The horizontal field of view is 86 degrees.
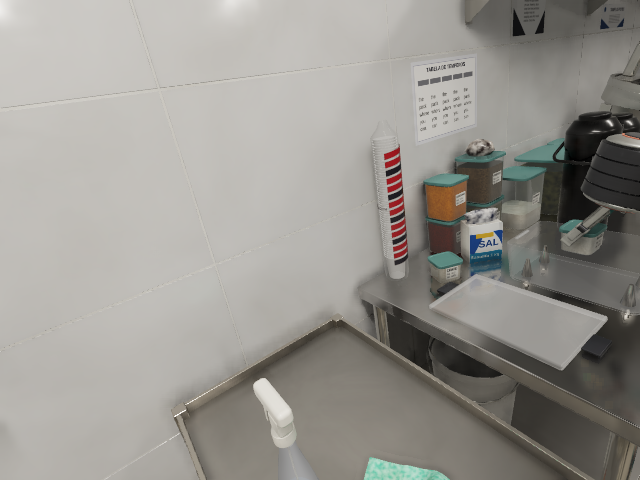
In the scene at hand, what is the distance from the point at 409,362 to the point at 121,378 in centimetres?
62.2

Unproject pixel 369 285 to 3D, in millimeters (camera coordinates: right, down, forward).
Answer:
(153, 140, 1051)

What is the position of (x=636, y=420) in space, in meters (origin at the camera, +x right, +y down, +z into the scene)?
(0.501, 0.286, 0.540)

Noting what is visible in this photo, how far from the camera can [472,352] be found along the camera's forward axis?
75.9 cm

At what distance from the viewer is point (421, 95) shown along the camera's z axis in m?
1.04

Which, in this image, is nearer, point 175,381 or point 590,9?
point 175,381

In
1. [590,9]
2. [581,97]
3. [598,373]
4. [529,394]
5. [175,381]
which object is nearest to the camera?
[598,373]

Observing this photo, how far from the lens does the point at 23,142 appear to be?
0.55m

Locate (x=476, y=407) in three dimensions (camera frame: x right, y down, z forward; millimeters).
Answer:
(292, 312, 636)

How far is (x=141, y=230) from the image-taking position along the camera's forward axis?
68.0cm

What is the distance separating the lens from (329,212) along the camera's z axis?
36.92 inches

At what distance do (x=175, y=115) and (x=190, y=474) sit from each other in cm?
86.7

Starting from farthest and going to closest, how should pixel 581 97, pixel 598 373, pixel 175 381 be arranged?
pixel 581 97, pixel 175 381, pixel 598 373

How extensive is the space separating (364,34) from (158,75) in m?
0.53

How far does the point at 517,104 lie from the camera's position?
4.448 ft

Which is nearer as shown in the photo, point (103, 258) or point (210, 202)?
point (103, 258)

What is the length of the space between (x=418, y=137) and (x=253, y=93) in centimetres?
55.9

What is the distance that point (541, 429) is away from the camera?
114.8 centimetres

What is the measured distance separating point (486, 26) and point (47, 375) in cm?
153.1

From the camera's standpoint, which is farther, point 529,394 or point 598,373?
point 529,394

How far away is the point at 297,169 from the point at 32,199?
52.1 cm

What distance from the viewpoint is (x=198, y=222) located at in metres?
0.74

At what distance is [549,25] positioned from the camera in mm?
1362
